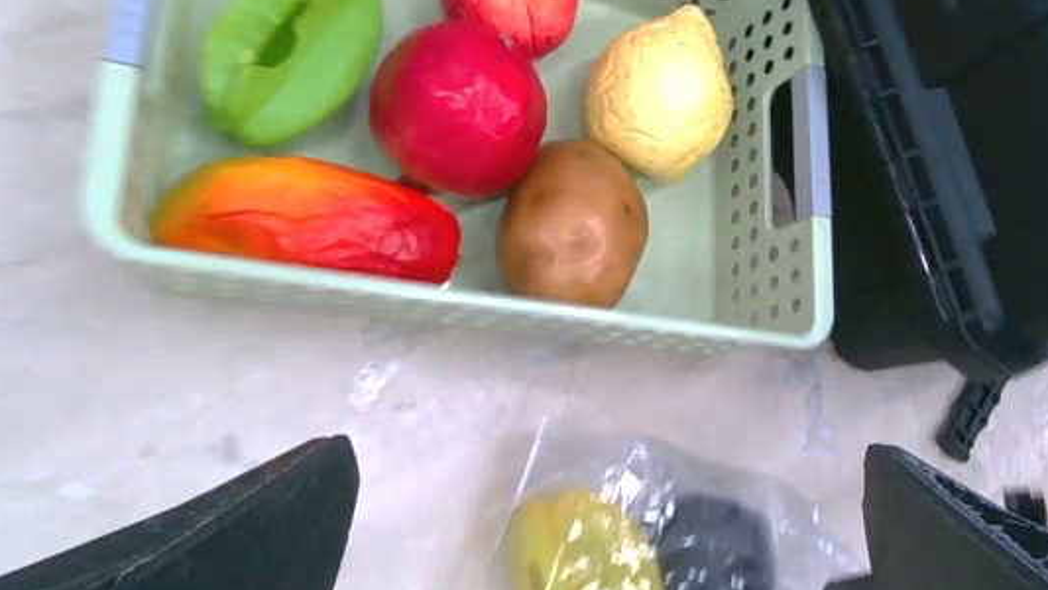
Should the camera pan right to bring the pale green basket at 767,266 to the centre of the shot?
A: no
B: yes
B: yes
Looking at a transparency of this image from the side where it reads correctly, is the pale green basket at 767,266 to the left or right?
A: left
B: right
B: right
